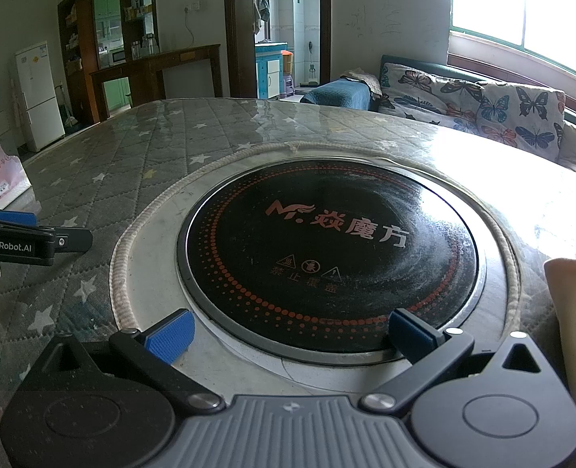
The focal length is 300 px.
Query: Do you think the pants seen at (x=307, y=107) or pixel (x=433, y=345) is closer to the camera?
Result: Not in the image
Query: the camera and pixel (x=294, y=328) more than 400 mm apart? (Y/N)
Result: N
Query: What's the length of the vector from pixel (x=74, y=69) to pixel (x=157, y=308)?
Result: 4968 mm
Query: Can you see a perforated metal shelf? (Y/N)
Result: N
